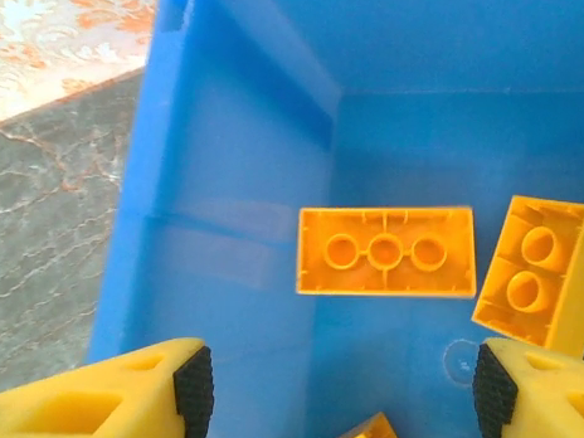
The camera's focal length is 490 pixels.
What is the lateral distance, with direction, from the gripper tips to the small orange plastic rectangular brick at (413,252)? Right: 2.4 cm.
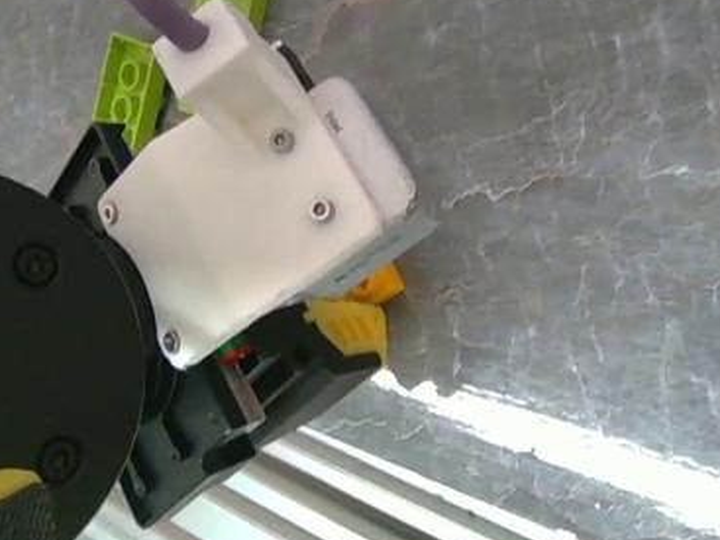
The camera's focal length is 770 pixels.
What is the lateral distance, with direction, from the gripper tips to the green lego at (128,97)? Left: 12.8 cm.
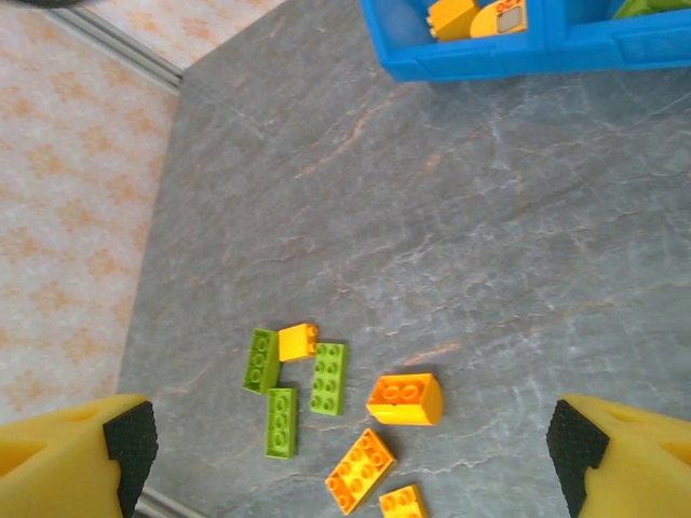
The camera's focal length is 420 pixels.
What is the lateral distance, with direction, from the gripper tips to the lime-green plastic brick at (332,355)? Left: 1.7 cm.
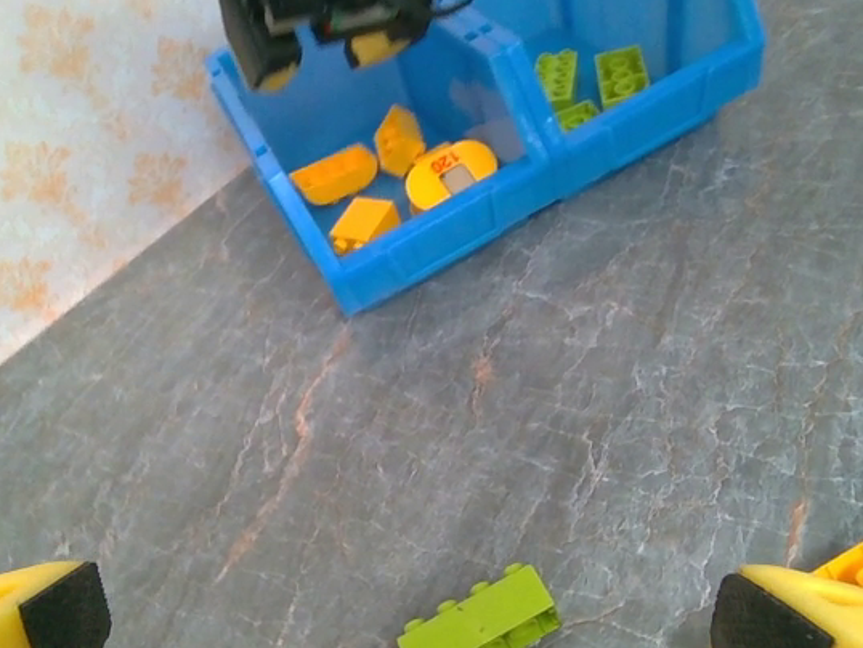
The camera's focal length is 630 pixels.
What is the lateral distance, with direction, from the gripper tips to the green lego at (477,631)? Right: 2.7 cm.
